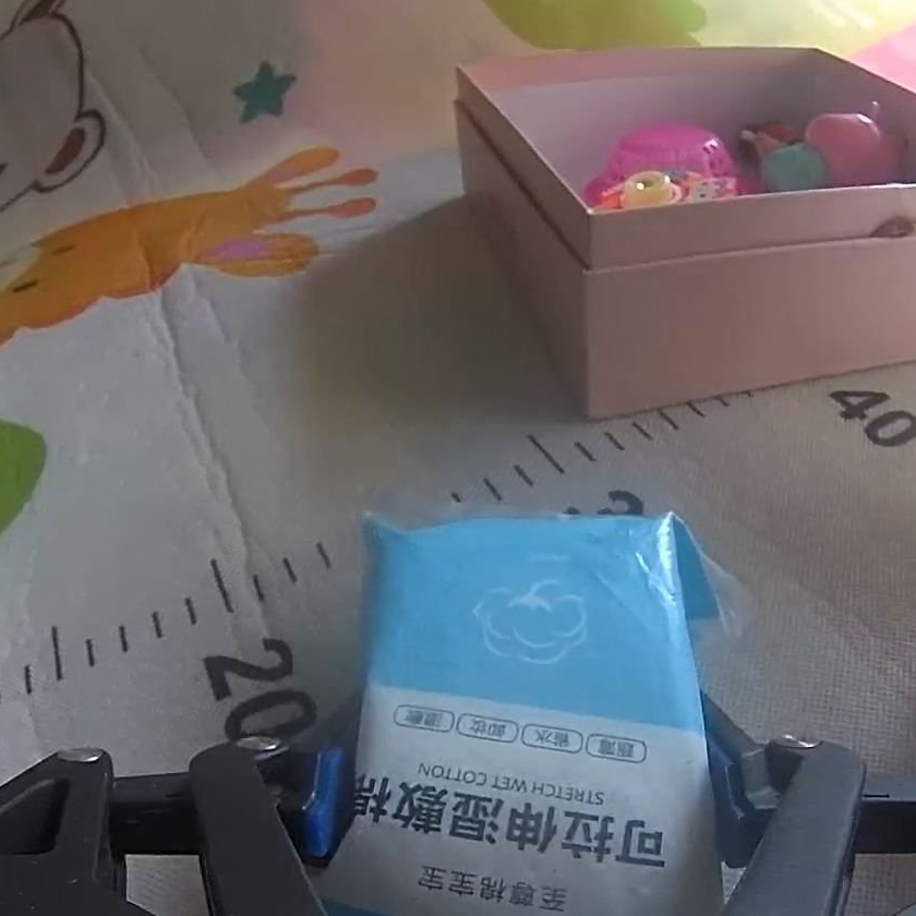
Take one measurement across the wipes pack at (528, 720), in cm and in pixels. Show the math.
True size ≈ 5.2 cm
Opposite edges: (360, 719), (705, 722)
Apparent size = sqrt((705 - 360)^2 + (722 - 719)^2) = 345 px
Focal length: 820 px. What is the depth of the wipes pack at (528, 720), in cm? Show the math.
Distance = focal length * true size / apparent size = 820 * 5.2 / 345 = 12.4 cm
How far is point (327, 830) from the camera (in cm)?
10.5
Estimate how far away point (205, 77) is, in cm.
48.2
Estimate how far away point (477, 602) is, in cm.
13.2
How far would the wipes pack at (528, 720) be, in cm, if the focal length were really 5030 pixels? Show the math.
Distance = focal length * true size / apparent size = 5030 * 5.2 / 345 = 75.8 cm
